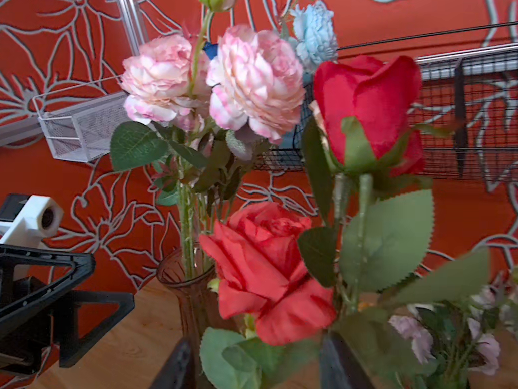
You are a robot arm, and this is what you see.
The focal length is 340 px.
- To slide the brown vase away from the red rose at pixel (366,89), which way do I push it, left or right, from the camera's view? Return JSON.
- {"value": "left"}
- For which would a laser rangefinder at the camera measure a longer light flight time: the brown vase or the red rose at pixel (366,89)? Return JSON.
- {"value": "the brown vase"}
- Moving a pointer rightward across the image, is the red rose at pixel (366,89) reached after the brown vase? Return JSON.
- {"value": "yes"}
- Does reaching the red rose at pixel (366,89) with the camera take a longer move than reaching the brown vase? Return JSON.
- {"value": "no"}
